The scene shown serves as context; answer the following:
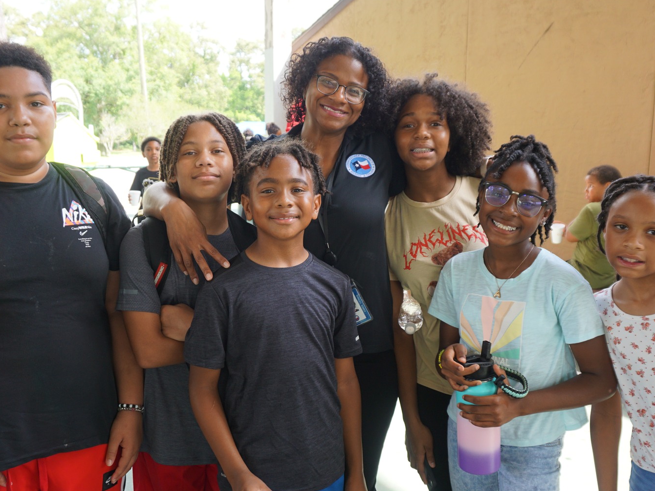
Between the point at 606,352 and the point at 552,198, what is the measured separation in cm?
54

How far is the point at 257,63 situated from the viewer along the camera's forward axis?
52.4 meters

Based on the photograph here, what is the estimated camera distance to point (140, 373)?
1.86 meters

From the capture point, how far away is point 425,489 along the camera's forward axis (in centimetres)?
302

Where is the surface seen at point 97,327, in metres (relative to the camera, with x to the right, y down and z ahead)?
(-0.74, 0.26, 1.74)

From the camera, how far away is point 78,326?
1.68 m

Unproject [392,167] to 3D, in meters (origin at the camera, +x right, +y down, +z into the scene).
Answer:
(0.27, -0.32, 2.22)

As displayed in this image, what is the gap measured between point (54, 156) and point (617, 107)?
56.6 feet

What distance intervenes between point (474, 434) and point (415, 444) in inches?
18.7

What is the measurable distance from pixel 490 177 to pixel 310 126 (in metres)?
0.78

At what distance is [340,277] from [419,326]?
0.45 m

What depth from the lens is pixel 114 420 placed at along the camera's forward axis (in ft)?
5.92

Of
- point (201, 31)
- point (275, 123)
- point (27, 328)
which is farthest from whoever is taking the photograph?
point (201, 31)

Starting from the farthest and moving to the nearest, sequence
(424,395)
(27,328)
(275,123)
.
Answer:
(275,123), (424,395), (27,328)

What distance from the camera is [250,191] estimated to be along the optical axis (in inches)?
71.3

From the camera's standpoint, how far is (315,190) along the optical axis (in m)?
1.87

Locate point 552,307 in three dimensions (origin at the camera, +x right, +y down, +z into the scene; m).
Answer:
(0.71, 0.20, 1.74)

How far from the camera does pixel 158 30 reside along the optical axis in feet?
155

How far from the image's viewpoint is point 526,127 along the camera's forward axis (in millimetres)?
8708

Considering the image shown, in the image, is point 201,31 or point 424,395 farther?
point 201,31

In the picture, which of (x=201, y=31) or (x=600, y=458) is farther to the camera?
(x=201, y=31)

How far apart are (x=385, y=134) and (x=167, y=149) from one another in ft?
3.00
